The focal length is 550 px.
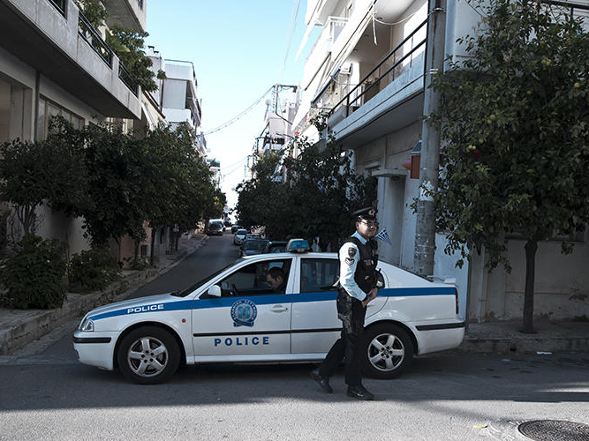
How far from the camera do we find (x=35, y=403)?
5.35 metres

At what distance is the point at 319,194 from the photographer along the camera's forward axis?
1490 cm

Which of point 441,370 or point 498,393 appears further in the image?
point 441,370

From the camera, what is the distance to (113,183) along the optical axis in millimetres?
14328

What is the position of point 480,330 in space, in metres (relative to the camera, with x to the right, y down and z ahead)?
(3.14, 1.85, 9.34)

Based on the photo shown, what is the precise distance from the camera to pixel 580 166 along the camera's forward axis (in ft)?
25.4

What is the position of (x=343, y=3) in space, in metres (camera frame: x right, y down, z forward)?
(2.21, -9.69, 24.63)

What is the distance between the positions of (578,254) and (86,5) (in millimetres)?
15814

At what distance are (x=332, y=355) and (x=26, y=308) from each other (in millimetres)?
6507

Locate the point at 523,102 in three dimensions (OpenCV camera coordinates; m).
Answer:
(3.28, -1.69, 7.95)

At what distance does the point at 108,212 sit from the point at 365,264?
10480mm

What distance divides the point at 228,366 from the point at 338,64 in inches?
613

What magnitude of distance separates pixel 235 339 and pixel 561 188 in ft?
16.7

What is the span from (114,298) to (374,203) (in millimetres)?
7586

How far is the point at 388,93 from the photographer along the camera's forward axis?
1242 centimetres

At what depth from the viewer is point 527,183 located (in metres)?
7.95

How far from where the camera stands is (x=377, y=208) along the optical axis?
1547cm

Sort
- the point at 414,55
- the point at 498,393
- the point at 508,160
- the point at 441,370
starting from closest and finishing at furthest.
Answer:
the point at 498,393 → the point at 441,370 → the point at 508,160 → the point at 414,55

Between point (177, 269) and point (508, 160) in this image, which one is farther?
point (177, 269)

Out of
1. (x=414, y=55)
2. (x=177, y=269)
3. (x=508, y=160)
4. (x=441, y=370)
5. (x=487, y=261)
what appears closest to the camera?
(x=441, y=370)

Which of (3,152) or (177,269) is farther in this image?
(177,269)

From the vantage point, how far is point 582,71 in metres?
7.96

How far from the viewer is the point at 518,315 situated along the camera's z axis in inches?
414
